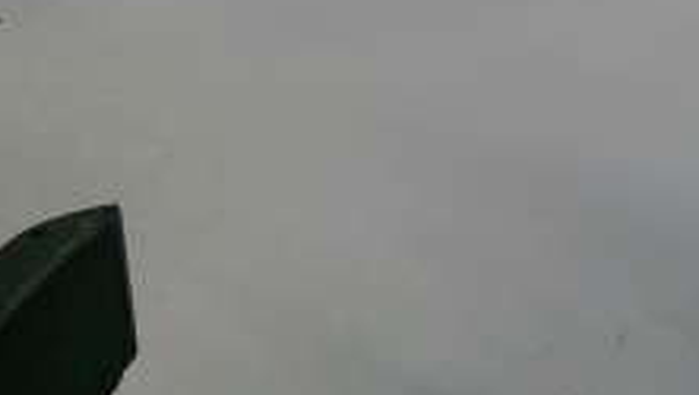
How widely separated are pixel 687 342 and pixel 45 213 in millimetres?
165

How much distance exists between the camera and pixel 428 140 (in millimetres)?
195

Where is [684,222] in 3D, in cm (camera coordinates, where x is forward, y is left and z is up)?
(16.8, -8.4, -0.6)

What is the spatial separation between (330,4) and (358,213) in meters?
0.096

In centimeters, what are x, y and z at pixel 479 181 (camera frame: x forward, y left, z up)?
(18.3, -3.5, 0.4)

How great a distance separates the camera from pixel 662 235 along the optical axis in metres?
0.166

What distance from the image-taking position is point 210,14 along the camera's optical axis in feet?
0.808

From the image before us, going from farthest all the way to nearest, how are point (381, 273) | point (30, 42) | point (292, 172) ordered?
point (30, 42) → point (292, 172) → point (381, 273)

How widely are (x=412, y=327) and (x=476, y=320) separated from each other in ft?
0.048

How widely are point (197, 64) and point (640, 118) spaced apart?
0.456ft

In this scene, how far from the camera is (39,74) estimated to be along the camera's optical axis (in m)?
0.233

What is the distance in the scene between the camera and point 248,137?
20.3 cm

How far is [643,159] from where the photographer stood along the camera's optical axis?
18.2cm

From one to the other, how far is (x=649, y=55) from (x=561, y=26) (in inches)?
1.18

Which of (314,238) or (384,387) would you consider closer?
(384,387)

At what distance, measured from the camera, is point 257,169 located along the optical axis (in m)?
0.194

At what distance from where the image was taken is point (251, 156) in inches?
7.77

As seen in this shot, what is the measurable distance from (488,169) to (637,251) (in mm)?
44

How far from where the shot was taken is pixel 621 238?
0.166m

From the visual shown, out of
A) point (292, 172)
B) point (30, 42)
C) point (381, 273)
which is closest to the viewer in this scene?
point (381, 273)

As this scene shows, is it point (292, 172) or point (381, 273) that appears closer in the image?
point (381, 273)

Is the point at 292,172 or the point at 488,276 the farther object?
the point at 292,172

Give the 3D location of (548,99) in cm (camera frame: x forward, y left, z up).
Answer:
(20.1, -6.0, 2.9)
